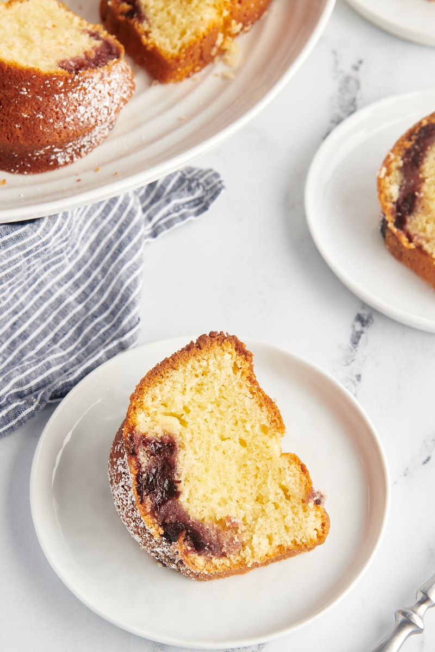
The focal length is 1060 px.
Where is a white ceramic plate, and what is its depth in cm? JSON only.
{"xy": [172, 593], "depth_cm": 48.1}
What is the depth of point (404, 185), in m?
0.576
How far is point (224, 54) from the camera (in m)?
0.536
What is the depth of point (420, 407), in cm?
55.6
